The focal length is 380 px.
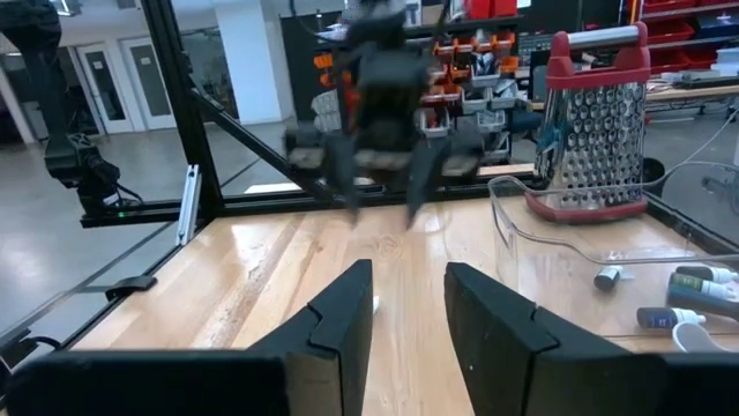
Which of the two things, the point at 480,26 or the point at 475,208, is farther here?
the point at 480,26

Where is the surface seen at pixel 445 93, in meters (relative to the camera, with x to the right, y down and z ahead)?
(0.431, -0.675, 2.159)

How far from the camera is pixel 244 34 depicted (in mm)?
4723

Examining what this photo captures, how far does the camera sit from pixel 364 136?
1.118 ft

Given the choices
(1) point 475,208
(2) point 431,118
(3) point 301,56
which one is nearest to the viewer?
(1) point 475,208

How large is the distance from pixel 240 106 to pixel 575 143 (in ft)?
16.69

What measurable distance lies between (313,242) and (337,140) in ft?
0.92

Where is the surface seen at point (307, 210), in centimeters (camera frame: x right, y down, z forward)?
(-11.8, 0.2, 70.5)

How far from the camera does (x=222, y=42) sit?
4.76m

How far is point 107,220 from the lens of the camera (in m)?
0.74

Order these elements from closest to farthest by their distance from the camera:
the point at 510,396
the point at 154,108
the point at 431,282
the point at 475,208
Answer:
1. the point at 510,396
2. the point at 431,282
3. the point at 475,208
4. the point at 154,108

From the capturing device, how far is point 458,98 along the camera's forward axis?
7.023ft

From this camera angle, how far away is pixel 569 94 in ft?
1.61

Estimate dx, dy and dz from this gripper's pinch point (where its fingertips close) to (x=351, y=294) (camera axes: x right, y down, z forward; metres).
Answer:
(-0.015, 0.000, -0.028)

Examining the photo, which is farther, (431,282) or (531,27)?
(531,27)

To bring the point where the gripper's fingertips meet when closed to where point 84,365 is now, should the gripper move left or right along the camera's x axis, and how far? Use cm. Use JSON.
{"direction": "left", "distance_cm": 3.8}

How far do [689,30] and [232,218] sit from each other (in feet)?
15.31

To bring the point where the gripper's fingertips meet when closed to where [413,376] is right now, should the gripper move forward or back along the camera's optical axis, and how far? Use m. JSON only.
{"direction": "forward", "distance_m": 0.214}

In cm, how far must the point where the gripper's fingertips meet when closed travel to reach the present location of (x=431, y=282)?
35.2

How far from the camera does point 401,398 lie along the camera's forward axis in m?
0.30

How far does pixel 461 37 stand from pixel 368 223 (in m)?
1.78

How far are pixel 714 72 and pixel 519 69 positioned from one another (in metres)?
1.26

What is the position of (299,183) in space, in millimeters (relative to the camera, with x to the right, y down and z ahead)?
(-131, -49, 693)

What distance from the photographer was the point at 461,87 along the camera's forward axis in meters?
2.13

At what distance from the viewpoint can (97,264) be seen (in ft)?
8.48

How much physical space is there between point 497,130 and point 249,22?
12.562ft

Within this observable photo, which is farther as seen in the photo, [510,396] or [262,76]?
[262,76]
